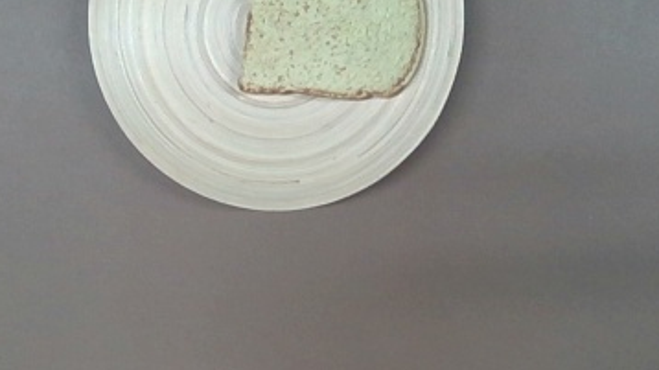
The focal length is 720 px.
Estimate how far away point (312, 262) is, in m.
0.64
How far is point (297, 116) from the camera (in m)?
0.60
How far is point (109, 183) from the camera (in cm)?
64.0
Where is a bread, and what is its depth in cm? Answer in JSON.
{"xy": [335, 21], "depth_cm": 57.1}
